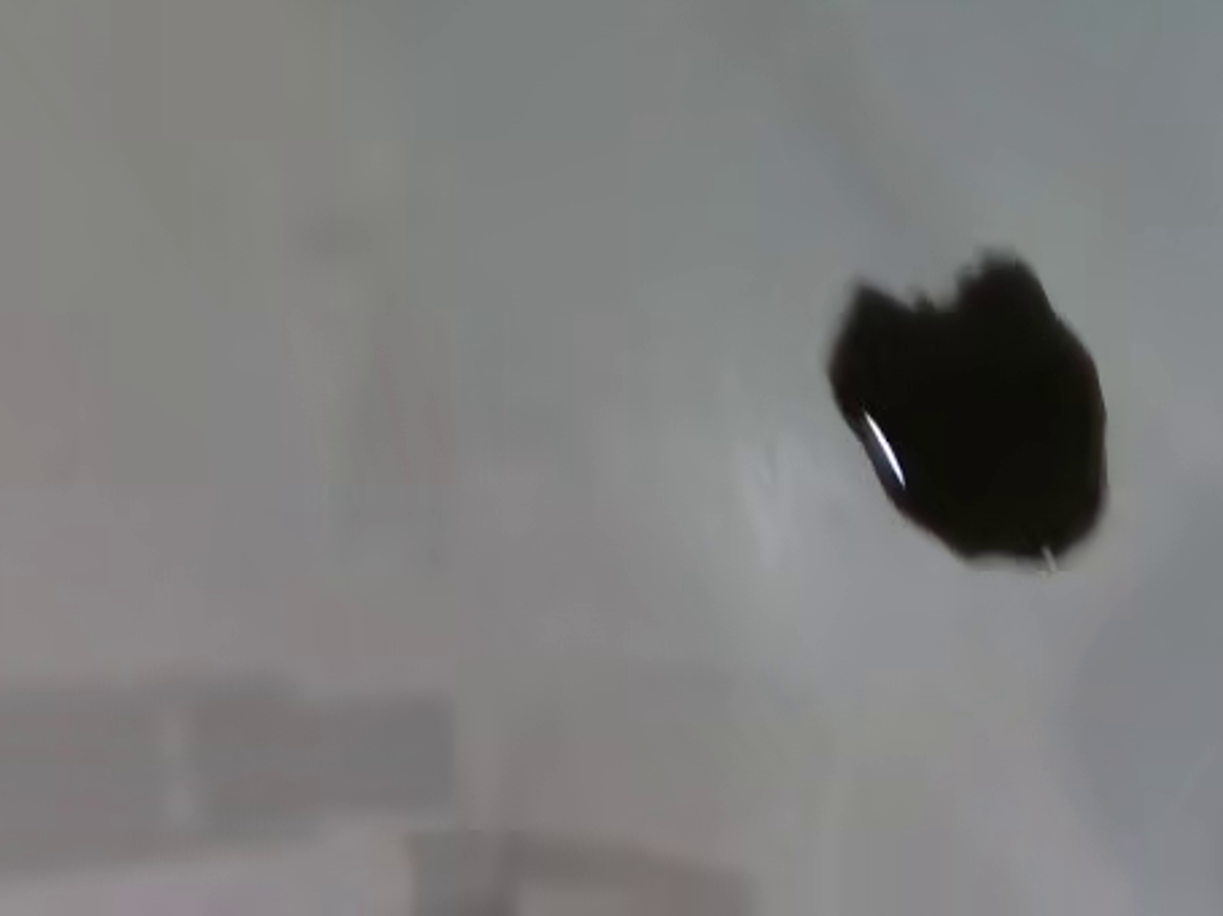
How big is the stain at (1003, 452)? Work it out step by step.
Actual span ≈ 6.8 cm
Endpoints: (918, 298), (1062, 557)
Span in the image = sqrt((1062 - 918)^2 + (557 - 298)^2) = 296 px
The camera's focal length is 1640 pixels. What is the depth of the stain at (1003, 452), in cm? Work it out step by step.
Depth = focal length * actual span / span in the image = 1640 * 6.8 / 296 = 37.7 cm
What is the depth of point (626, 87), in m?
0.371
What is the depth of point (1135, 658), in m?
0.382
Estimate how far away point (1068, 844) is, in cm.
36.1
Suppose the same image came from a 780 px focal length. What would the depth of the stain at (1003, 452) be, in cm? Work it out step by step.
Depth = focal length * actual span / span in the image = 780 * 6.8 / 296 = 17.9 cm
